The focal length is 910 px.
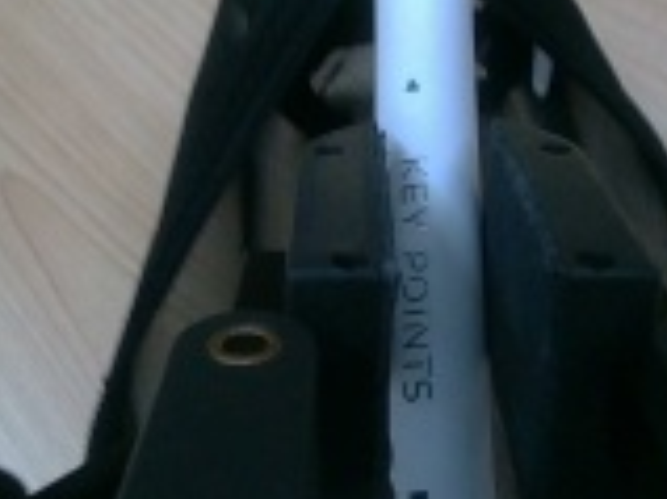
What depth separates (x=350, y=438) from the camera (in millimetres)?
82

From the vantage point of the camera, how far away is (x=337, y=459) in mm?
82

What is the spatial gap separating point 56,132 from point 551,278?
0.195m

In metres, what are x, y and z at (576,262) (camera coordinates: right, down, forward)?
(0.020, 0.001, 0.077)

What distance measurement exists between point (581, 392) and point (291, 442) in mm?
28

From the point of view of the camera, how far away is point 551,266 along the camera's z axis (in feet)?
0.251

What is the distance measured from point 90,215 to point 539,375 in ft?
0.572

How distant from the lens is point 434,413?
93 mm

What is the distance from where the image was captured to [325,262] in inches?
3.11

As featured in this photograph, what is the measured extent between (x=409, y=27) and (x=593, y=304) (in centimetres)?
5.1

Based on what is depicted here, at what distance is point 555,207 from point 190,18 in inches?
7.48

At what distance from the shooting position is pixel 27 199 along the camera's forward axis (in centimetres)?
23.7

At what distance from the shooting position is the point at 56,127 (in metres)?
0.245

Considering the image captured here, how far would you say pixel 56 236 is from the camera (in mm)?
232

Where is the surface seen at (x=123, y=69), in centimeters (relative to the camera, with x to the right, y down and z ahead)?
(-5.8, -5.0, 25.0)

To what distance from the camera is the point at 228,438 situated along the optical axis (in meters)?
0.064

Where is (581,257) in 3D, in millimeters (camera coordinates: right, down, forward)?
(21, 1, 78)
